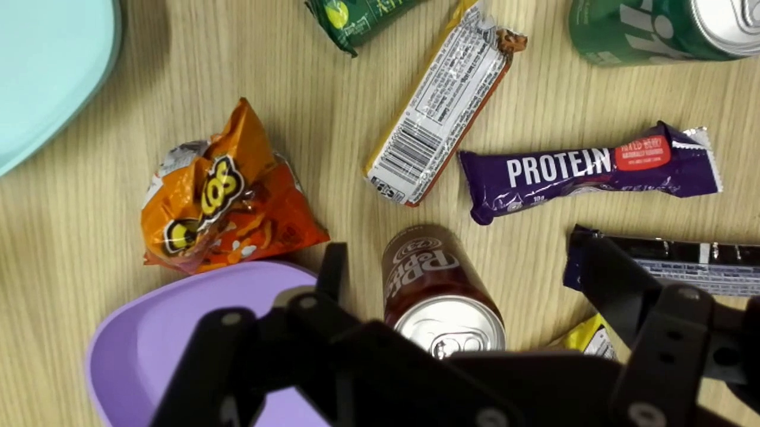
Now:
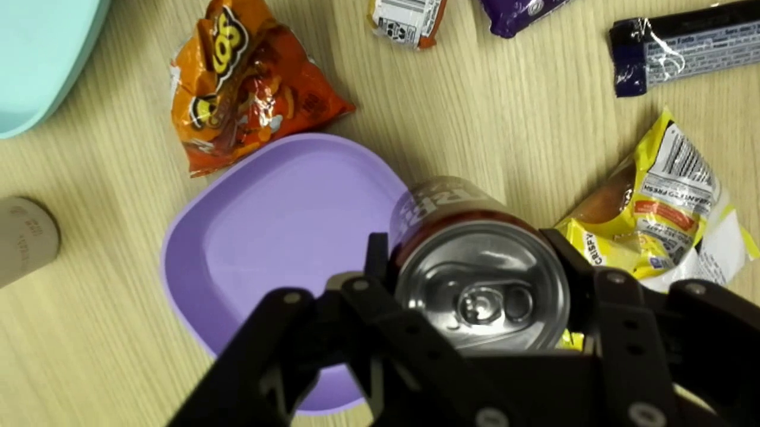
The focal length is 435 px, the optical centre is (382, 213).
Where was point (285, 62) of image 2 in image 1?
[273, 200]
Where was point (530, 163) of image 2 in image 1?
hidden
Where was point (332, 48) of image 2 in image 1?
[320, 178]
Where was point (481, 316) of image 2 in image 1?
out of view
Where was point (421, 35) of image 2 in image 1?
[408, 201]
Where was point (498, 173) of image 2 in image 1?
hidden
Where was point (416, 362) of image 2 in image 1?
on the gripper
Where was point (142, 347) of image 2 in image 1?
[43, 409]
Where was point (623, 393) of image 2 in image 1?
on the gripper
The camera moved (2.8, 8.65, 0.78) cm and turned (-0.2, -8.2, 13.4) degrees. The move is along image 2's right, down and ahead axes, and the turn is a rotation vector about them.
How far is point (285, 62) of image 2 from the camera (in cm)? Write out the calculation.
Same point in image 1: (273, 200)
Lens distortion: small
Corrected for the turn = (273, 200) rotated by (0.2, 8.2, -13.4) degrees = (337, 217)
Parallax in y = 217 - 62 = 155 px
Pixels from centre = 217 - 213 = 4 px
Depth = (focal length * move down - pixels from centre * move ahead) / parallax = (435 * 8.65 - 4 * 0.78) / 155 = (3762.75 - 3.12) / 155 = 3759.63 / 155 = 24.3 cm
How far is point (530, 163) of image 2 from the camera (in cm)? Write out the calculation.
Same point in image 1: hidden, so can't triangulate
Depth ≈ 28.8 cm
